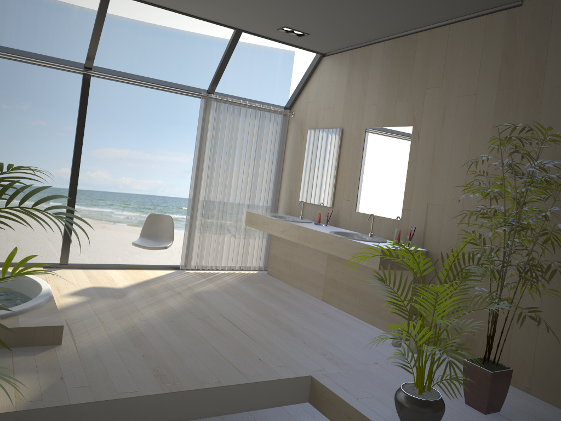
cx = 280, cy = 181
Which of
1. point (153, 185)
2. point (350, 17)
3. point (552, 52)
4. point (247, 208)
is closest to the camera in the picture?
point (552, 52)

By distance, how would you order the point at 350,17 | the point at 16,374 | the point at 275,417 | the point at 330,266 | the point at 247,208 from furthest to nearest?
the point at 247,208, the point at 330,266, the point at 350,17, the point at 275,417, the point at 16,374

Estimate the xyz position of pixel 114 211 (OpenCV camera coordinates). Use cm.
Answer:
(-517, 95, 1514)

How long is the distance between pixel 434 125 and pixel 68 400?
3372 mm

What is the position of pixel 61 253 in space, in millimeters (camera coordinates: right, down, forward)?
(-2293, 755, 5081)

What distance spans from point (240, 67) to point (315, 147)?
1106 cm

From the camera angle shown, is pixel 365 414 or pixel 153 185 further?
pixel 153 185

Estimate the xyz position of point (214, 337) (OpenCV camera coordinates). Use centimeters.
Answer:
(-49, 115, 358)

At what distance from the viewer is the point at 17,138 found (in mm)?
13802

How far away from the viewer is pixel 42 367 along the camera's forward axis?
2742mm

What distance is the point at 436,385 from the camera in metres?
3.20

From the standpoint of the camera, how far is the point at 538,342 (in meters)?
3.23

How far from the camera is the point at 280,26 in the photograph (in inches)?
193

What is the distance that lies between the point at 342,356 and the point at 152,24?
45.9 feet

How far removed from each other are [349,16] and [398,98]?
35.0 inches

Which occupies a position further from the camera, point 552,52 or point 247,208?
point 247,208

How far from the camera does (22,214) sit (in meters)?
14.0

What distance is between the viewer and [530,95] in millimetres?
3471

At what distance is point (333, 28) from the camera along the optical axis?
189 inches

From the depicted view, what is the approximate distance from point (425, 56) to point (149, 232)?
3314mm

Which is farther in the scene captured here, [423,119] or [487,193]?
[423,119]

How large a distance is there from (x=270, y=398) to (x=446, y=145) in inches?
96.3

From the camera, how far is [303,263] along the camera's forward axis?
5.46 metres
